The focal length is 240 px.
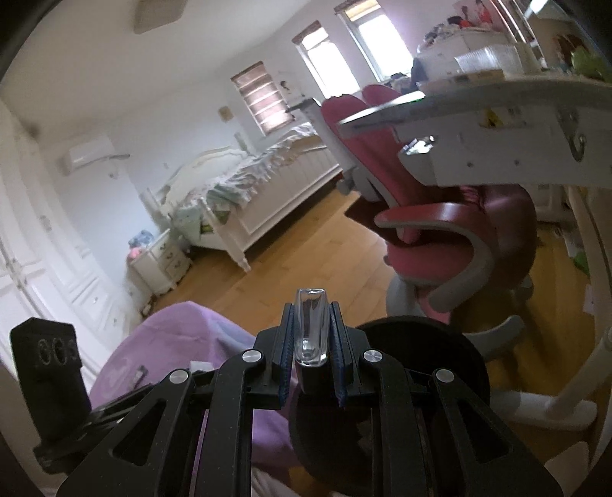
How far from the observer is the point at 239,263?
2018mm

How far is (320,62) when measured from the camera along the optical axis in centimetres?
261.3

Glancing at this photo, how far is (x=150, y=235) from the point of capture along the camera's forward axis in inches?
123.20

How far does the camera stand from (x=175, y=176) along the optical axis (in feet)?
11.095

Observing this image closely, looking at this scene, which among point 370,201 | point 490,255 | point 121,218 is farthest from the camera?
point 121,218

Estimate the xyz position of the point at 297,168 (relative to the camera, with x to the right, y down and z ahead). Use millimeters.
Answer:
(-103, -900, 2322)

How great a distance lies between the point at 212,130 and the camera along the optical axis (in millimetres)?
3862

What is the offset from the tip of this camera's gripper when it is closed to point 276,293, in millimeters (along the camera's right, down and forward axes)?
(-203, 215, 1405)

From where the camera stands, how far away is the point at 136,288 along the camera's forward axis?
274.1 cm

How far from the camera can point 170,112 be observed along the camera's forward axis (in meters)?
3.331

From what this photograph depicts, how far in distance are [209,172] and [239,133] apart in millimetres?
1192

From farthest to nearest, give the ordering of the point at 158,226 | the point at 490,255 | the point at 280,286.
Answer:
1. the point at 158,226
2. the point at 280,286
3. the point at 490,255

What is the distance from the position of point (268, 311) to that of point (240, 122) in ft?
13.776

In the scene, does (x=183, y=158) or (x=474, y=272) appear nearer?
(x=474, y=272)

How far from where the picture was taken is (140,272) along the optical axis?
8.830 feet

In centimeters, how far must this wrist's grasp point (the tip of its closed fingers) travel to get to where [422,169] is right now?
28.5

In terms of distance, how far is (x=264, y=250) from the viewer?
2.188m

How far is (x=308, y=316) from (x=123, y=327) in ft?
7.957

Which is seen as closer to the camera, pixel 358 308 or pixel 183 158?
pixel 358 308

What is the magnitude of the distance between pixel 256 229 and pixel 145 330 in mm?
1671

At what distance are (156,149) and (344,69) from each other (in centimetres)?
342.8

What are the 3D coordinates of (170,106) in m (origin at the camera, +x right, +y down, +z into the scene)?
(-2.639, -2.867, 3.317)

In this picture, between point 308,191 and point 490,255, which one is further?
point 308,191

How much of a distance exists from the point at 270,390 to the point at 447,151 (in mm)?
316

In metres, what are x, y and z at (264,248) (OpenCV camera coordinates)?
(-0.412, -0.066, 2.223)

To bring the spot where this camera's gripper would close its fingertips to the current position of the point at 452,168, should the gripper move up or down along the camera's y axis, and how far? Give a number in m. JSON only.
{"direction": "up", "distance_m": 0.154}

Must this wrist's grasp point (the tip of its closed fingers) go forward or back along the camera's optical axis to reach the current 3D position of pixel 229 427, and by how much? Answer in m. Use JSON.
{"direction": "back", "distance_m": 0.079}
